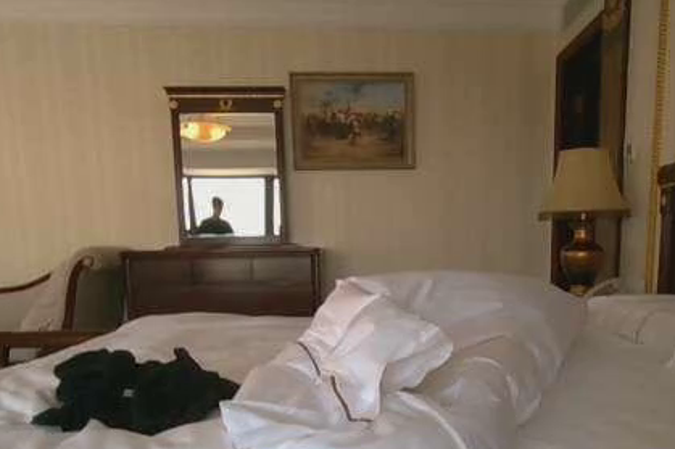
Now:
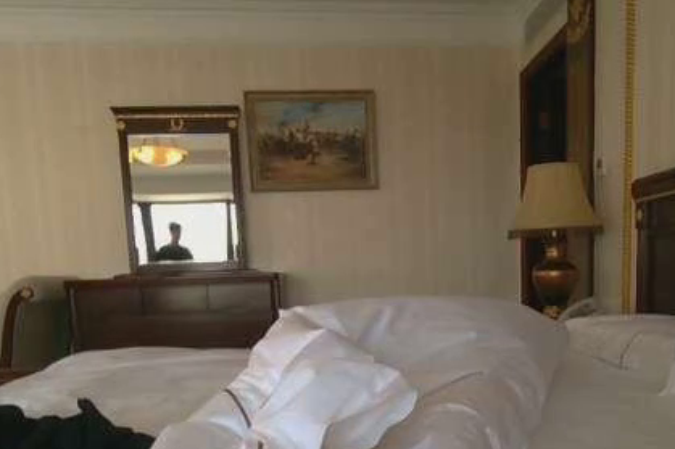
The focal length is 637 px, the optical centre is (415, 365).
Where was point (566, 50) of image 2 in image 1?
[601, 37]
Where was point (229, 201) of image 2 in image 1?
[271, 178]
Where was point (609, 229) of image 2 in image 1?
[636, 213]
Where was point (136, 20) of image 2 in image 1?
[189, 3]
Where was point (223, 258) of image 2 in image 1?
[262, 232]
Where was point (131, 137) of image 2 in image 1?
[183, 115]
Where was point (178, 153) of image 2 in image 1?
[221, 129]
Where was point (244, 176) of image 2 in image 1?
[287, 154]
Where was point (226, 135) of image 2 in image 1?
[271, 115]
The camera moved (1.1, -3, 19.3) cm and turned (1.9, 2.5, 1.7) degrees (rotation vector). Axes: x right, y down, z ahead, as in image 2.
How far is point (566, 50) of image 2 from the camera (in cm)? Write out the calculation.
In image 1: (601, 37)
Lens distortion: small
Corrected for the turn = (601, 37) rotated by (-1.9, -2.5, -1.7) degrees = (559, 62)
Parallax in y = 62 − 50 = 12 px
Pixels from centre = 62 − 365 = -303 px
Depth = (focal length × move down − pixels from centre × move ahead) / parallax = (637 × (-3) − (-303) × 19.3) / 12 = (-1911 − (-5847.9)) / 12 = 3936.9 / 12 = 328.1 cm
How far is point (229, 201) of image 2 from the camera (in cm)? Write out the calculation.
In image 1: (271, 178)
Lens distortion: small
Corrected for the turn = (271, 178) rotated by (-1.9, -2.5, -1.7) degrees = (238, 204)
Parallax in x = 238 − 229 = 9 px, too small to triangulate
Depth by eye ≈ 395.0 cm
